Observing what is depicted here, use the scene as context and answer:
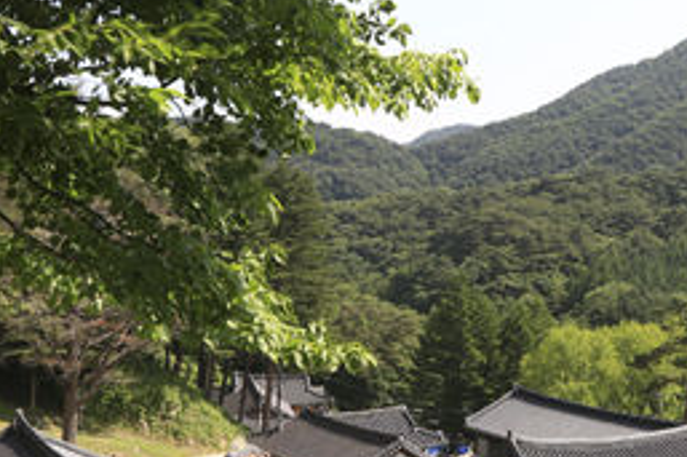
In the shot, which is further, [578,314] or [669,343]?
[578,314]

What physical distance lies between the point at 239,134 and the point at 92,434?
1051 inches

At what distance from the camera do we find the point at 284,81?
371 centimetres

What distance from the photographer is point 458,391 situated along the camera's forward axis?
39671 mm

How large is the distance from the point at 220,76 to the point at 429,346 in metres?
38.2

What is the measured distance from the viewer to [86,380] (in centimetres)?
2632

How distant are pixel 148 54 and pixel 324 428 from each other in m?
29.9

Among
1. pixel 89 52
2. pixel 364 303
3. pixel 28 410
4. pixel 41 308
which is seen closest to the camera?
pixel 89 52

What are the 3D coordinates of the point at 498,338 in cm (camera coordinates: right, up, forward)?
(777, -549, 4092)

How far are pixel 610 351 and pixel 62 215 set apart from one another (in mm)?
34463

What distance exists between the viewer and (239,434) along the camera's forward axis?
110 feet

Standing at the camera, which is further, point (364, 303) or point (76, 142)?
point (364, 303)

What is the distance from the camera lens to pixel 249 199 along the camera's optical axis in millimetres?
3760

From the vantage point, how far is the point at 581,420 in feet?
91.2

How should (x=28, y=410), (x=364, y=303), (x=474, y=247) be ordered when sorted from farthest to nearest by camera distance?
1. (x=474, y=247)
2. (x=364, y=303)
3. (x=28, y=410)

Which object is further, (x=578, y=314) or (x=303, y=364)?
(x=578, y=314)

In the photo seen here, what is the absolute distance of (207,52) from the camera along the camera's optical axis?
10.1 feet

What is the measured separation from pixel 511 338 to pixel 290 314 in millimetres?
37598

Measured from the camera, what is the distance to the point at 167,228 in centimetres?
360

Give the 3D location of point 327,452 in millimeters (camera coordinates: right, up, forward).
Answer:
(-417, -7933, 30109)

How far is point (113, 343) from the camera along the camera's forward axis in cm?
2574

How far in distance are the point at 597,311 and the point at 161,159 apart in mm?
57686

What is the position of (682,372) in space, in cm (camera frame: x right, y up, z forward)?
(1316, -566, 3058)
